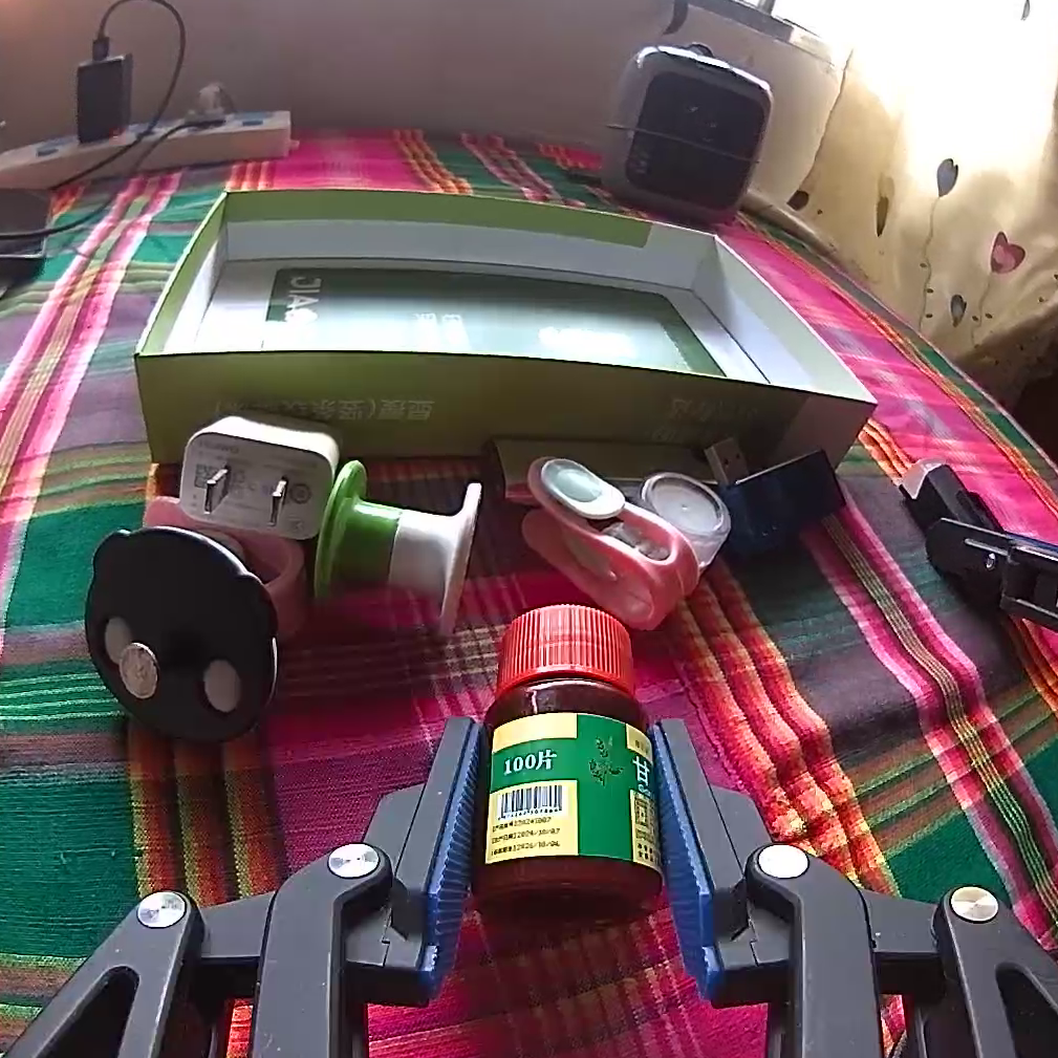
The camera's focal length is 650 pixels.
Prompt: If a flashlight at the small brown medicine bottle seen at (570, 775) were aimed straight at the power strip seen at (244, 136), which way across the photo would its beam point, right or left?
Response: left

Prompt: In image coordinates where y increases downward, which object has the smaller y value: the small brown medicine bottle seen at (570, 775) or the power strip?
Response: the power strip

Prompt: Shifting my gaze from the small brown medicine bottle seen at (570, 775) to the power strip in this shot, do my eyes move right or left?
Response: left

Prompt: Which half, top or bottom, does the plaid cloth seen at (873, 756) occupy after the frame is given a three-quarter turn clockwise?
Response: top

